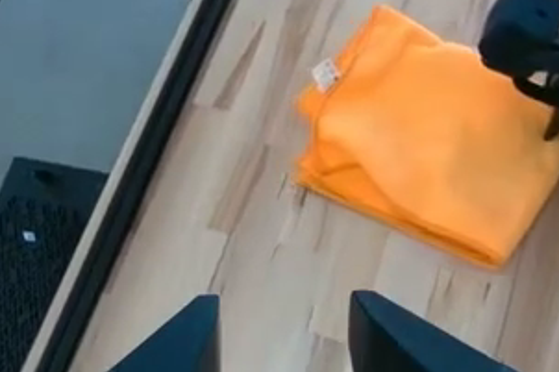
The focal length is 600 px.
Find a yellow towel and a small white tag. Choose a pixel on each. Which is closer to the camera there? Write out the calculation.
Yellow towel: at (432, 154), depth ≈ 48.2 cm
Small white tag: at (324, 73), depth ≈ 54.7 cm
Depths: 48.2 < 54.7
Closer: yellow towel
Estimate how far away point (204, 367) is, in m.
0.082
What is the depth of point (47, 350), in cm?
52.6
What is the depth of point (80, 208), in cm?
91.5
